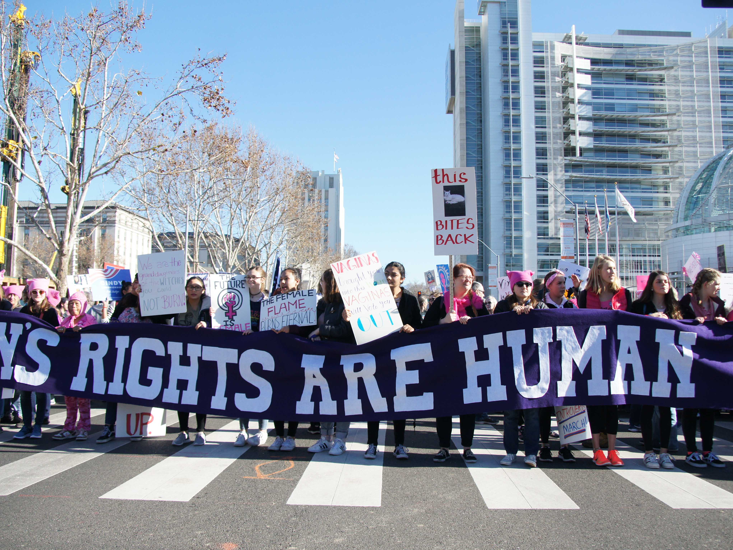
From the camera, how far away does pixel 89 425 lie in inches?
270

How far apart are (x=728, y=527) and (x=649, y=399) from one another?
1822mm

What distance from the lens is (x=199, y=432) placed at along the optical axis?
6.57 m

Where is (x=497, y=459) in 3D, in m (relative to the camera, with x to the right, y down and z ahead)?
(1.40, 1.98, 5.93)

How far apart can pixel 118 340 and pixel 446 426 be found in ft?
13.2

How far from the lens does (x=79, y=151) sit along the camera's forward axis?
1529 cm

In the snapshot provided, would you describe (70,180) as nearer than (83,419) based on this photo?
No

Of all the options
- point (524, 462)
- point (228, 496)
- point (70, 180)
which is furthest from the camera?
point (70, 180)

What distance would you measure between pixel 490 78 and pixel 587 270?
230 feet

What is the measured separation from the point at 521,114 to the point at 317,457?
80.4m

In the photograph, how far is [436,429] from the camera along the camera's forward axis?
21.7 ft

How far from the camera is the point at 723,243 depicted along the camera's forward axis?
5256 centimetres

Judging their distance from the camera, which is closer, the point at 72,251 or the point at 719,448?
the point at 719,448

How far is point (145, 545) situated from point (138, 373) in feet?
10.6

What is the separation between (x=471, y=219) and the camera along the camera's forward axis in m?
6.90

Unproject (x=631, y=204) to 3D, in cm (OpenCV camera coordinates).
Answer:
(3788, -1013, 7873)

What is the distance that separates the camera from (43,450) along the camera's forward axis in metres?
6.19

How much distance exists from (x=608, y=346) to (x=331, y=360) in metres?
2.96

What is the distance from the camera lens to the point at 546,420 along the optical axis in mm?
5955

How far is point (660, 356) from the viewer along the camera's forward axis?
19.0 feet

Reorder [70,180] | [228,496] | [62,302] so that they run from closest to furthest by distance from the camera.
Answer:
[228,496] < [62,302] < [70,180]

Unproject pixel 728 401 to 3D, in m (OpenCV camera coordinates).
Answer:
(3.73, 1.30, 5.67)

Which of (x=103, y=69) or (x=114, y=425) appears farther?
(x=103, y=69)
